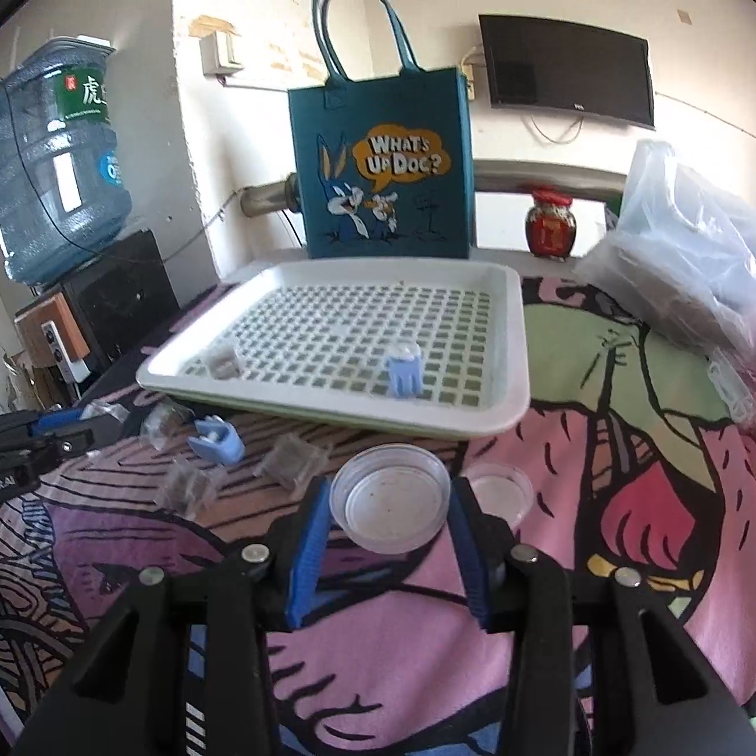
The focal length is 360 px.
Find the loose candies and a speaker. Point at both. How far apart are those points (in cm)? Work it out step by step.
Loose candies: pixel (293, 460), depth ≈ 19.6 cm
Speaker: pixel (104, 303), depth ≈ 39.5 cm
Difference across the image ≈ 41.0 cm
Depth difference = 39.5 - 19.6 = 19.9 cm
Distance = √(difference across the image² + depth difference²) = √(41.0² + 19.9²) = 45.6 cm
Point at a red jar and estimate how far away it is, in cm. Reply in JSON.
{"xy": [550, 224], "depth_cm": 44.7}
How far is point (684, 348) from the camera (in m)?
0.259
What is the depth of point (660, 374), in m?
0.241
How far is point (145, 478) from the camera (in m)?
0.213
